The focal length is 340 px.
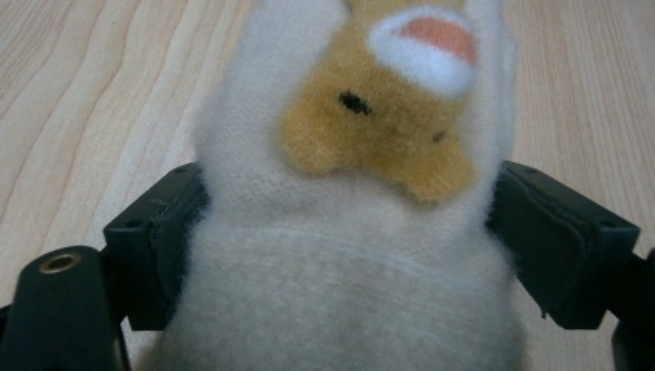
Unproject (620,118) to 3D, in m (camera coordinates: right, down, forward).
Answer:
(0.112, -0.025, 0.127)

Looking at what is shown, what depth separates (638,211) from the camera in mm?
111

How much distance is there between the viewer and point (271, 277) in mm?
61

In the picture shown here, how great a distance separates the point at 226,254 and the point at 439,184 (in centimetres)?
4.6

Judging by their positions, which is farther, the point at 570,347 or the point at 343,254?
the point at 570,347

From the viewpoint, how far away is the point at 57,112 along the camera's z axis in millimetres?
115

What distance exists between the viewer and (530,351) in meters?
0.091

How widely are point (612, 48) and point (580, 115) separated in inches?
1.76

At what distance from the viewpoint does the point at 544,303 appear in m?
0.074

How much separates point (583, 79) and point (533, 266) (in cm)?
10.1

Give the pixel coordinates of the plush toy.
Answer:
(371, 132)

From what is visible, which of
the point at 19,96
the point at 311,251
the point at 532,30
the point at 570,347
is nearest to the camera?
the point at 311,251

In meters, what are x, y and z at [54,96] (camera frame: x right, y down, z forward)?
(-0.096, -0.031, 0.118)

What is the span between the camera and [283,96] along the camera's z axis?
73mm

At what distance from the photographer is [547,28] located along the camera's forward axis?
0.146 metres

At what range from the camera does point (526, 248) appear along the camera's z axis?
0.079m

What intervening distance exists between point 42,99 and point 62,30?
3.5cm

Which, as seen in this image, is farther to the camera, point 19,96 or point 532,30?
point 532,30
